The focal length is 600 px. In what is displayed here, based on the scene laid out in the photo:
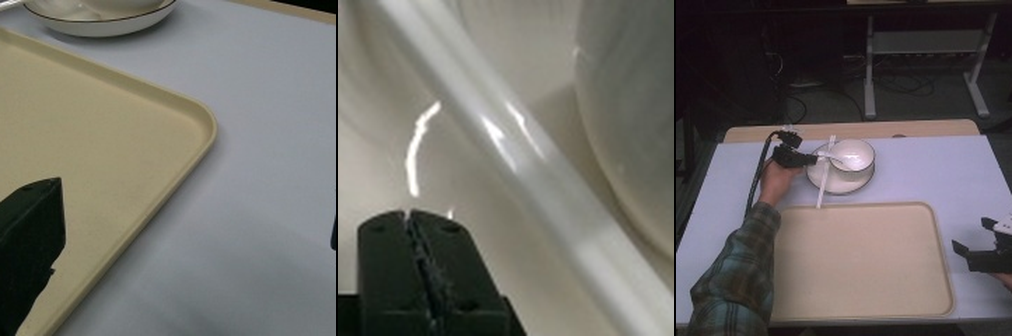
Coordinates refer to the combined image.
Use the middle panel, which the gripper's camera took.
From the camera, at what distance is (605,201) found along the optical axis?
0.16 meters

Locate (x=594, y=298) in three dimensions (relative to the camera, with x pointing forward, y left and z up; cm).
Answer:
(14.0, -1.9, -2.9)

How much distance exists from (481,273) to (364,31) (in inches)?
3.11

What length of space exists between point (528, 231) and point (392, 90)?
48mm

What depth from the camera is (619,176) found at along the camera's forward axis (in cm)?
12.7

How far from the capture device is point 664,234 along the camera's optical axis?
0.411ft

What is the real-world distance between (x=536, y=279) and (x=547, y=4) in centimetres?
8.3

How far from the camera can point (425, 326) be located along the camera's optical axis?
0.07 metres

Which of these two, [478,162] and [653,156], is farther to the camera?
[478,162]

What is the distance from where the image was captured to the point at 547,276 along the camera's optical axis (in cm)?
14.5

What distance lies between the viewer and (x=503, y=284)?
0.14m

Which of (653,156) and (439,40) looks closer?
(653,156)

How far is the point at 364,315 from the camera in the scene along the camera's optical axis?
74mm

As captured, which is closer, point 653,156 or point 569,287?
point 653,156

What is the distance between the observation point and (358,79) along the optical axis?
140 millimetres

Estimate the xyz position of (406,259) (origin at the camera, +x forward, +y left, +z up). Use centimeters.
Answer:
(8.9, 1.5, -1.4)

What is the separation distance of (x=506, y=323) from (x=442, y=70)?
91 mm
